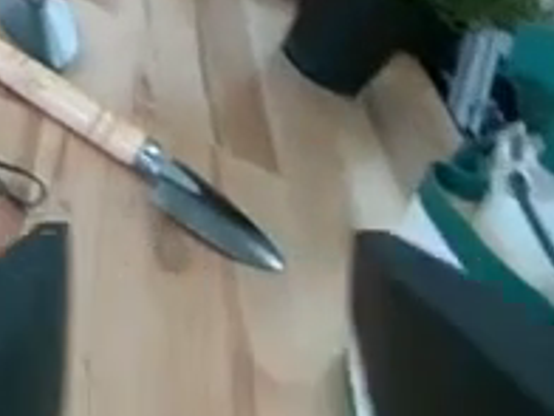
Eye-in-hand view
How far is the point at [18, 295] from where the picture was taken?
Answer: 8.3 centimetres.
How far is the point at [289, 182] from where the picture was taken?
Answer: 49.7 centimetres.
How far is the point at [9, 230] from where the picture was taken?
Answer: 33.8 centimetres.
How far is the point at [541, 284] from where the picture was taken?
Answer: 28.3 centimetres.
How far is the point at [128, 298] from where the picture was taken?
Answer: 35.2 centimetres.
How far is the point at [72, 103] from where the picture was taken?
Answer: 41.1 centimetres.
